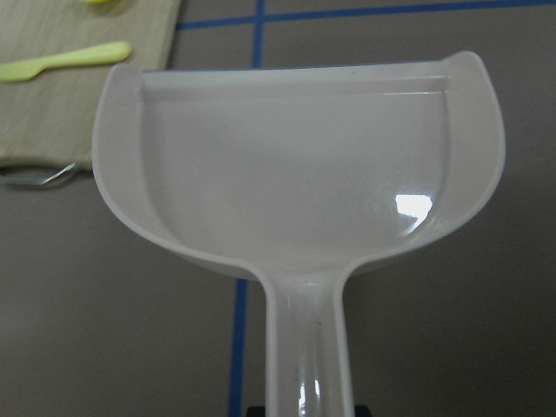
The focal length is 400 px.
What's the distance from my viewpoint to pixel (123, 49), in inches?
17.5 in
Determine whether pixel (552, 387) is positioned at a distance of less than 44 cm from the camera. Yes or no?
yes
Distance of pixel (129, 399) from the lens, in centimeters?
34.2 cm
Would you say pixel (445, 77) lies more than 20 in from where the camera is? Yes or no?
no
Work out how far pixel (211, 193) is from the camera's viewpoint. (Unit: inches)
9.5 in
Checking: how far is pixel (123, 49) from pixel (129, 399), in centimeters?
35.4 cm
